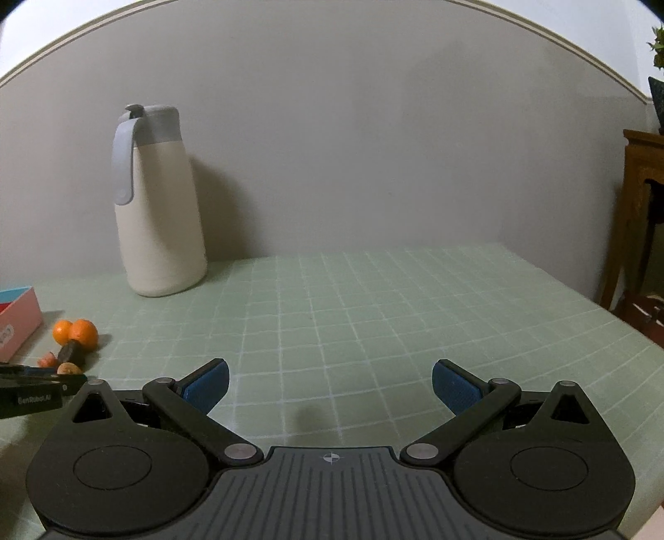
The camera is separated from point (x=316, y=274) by 18 inches.
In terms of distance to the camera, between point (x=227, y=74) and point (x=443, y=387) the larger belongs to point (x=227, y=74).
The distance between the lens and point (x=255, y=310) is 14 inches.
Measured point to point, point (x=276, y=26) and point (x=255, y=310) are 19 inches apart.
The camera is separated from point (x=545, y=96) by 19 inches.
